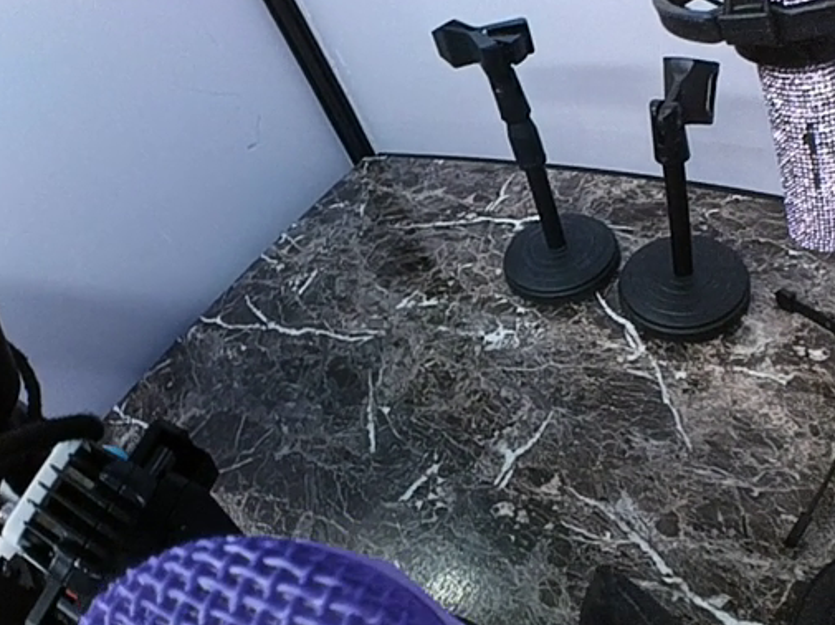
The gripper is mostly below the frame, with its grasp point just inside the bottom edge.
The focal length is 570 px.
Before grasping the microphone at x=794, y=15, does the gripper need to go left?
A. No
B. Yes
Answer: A.
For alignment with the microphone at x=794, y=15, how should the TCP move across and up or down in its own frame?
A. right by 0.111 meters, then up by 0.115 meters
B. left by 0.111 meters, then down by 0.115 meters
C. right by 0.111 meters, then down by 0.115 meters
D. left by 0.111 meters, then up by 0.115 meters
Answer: A.
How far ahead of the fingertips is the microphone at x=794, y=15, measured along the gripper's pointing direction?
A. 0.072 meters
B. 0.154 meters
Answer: A.
